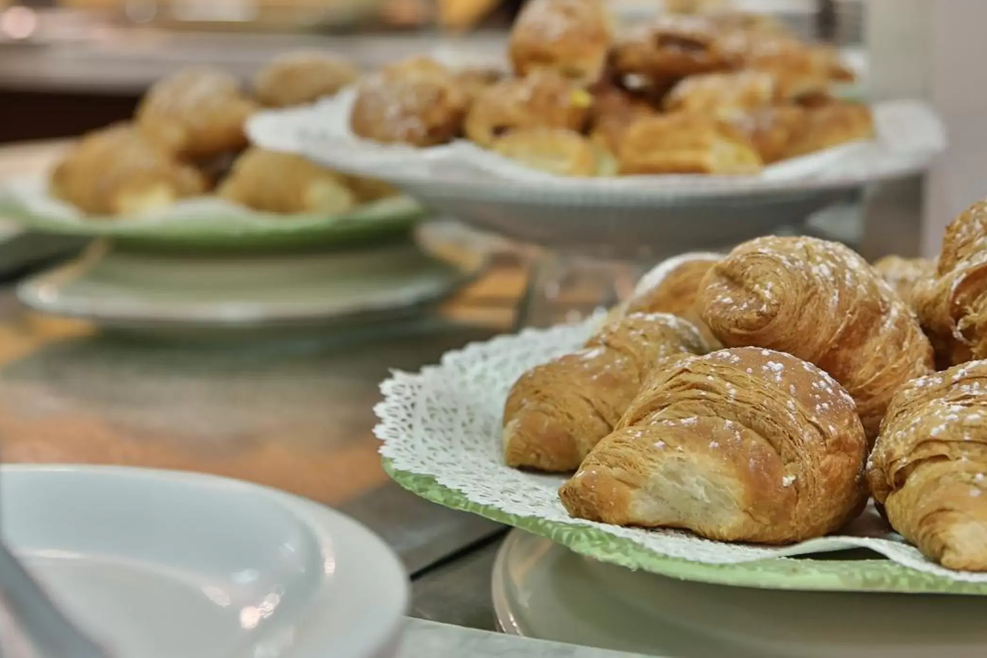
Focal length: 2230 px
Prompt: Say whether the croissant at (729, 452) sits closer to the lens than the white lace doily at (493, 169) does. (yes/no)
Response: Yes

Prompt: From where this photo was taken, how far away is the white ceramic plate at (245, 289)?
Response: 121.1 cm

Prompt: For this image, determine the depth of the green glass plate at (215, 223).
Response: 121.5 cm

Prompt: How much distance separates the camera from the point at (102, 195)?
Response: 124.1 cm

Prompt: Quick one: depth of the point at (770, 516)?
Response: 75.4 cm

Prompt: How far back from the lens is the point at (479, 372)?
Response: 91.4 cm

